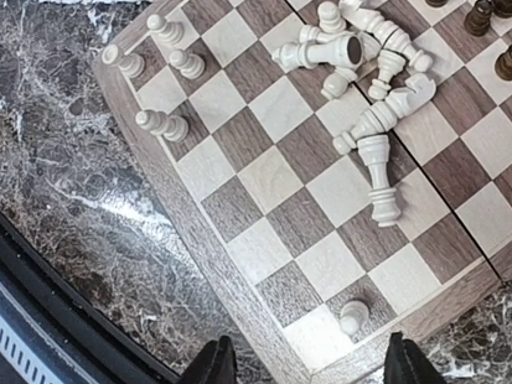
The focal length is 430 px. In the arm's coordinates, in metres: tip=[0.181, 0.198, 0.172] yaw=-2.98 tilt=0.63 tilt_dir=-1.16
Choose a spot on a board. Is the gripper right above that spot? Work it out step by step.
Board: pixel (268, 211)
Going straight down, the gripper lands at: (356, 277)
Offset right in the image ≈ -0.051 m
Offset up in the image ≈ 0.038 m
Image right, in the arm's axes = (cos(yaw), sin(yaw)) = (cos(-2.98), sin(-2.98)) = (-0.987, -0.161)
Image up, in the arm's axes = (-sin(yaw), cos(yaw)) = (0.161, -0.987)
Move = offset right * image right + offset up * image up = -0.051 * (-0.987, -0.161) + 0.038 * (0.161, -0.987) = (0.056, -0.029) m
Goal = tip + move = (0.181, 0.198) + (0.056, -0.029) = (0.237, 0.169) m
Length of the move = sqrt(0.056^2 + (-0.029)^2) = 0.063 m
Lined up (within 0.02 m)? 0.063 >= 0.02, so no
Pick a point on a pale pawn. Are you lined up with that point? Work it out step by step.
Pale pawn: pixel (153, 122)
Going straight down, the gripper lands at: (356, 277)
Offset right in the image ≈ -0.109 m
Offset up in the image ≈ 0.088 m
Image right, in the arm's axes = (cos(yaw), sin(yaw)) = (cos(-2.98), sin(-2.98)) = (-0.987, -0.161)
Image up, in the arm's axes = (-sin(yaw), cos(yaw)) = (0.161, -0.987)
Move = offset right * image right + offset up * image up = -0.109 * (-0.987, -0.161) + 0.088 * (0.161, -0.987) = (0.122, -0.069) m
Goal = tip + move = (0.181, 0.198) + (0.122, -0.069) = (0.303, 0.129) m
Length of the move = sqrt(0.122^2 + (-0.069)^2) = 0.140 m
Lined up (within 0.02 m)? 0.140 >= 0.02, so no
